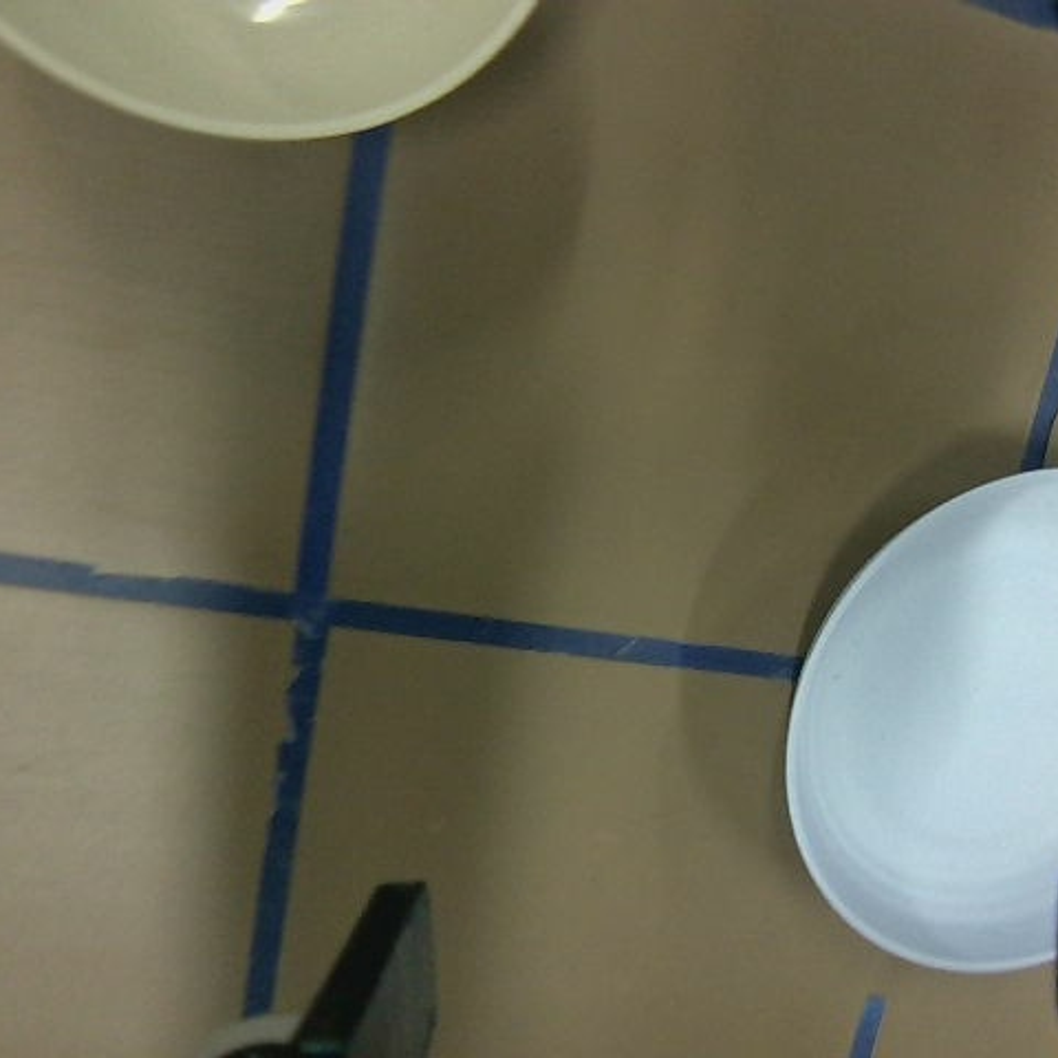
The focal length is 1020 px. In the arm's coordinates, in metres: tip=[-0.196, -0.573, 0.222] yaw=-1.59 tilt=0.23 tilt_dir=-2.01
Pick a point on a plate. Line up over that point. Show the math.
Plate: pixel (1032, 688)
Spot straight below the gripper: (575, 585)
Gap right in the picture ≈ 0.183 m
Gap up in the picture ≈ -0.058 m
Picture right, in the arm's axes = (cos(yaw), sin(yaw)) = (cos(-1.59), sin(-1.59)) = (-0.019, -1.000)
Picture up, in the arm's axes = (-sin(yaw), cos(yaw)) = (1.000, -0.019)
Move = gap right · picture right + gap up · picture up = 0.183 · (-0.019, -1.000) + (-0.058) · (1.000, -0.019) = (-0.061, -0.182) m
New position = tip + move = (-0.196, -0.573) + (-0.061, -0.182) = (-0.257, -0.755) m
Distance to move = √((-0.061)² + (-0.182)²) = 0.192 m
Lined up already (within 0.02 m)? 0.192 ≥ 0.02, so no
